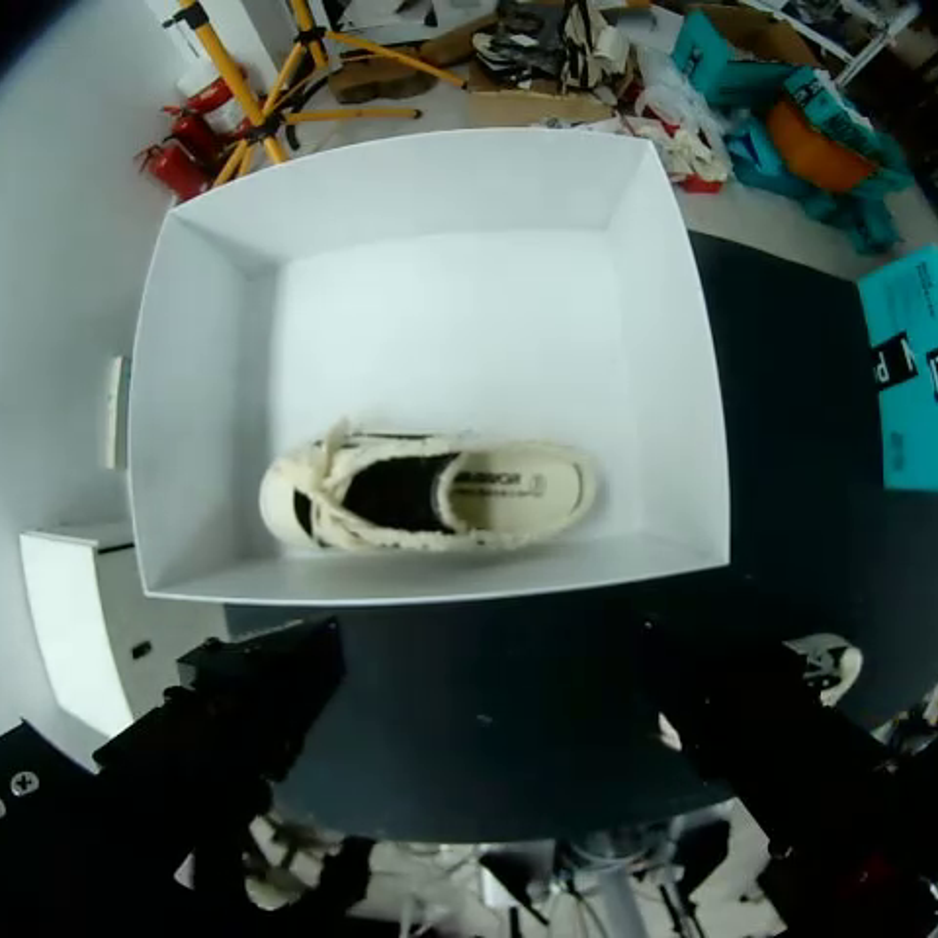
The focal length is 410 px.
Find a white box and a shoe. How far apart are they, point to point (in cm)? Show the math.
White box: pixel (483, 282), depth ≈ 34.0 cm
Shoe: pixel (352, 489), depth ≈ 28.0 cm
Gap in the image plane ≈ 20.5 cm
Depth gap = 34.0 - 28.0 = 6.0 cm
Distance = √(gap in the image plane² + depth gap²) = √(20.5² + 6.0²) = 21.4 cm
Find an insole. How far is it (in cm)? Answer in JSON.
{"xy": [509, 489], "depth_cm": 31.5}
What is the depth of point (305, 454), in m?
0.271
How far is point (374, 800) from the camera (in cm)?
34.7
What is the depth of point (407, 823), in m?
0.348
